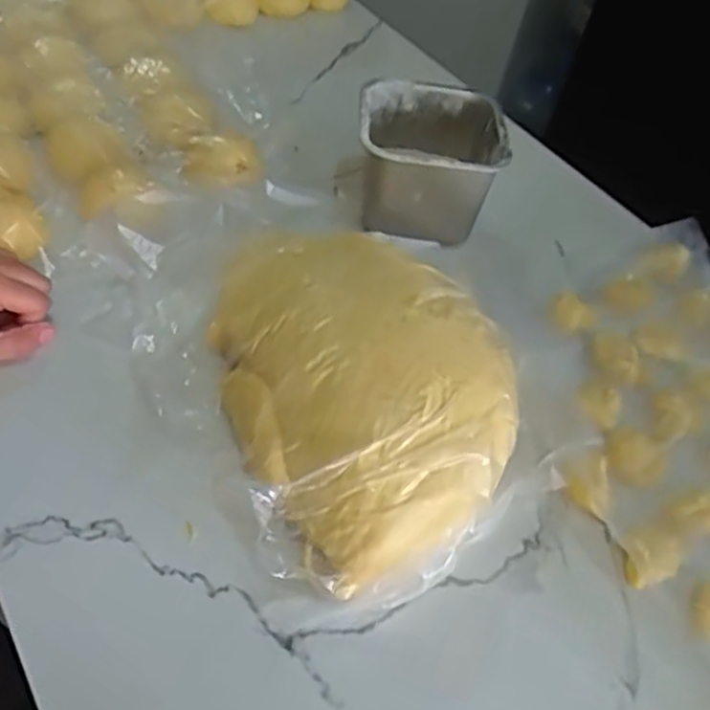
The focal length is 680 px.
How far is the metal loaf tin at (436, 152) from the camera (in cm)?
57.7
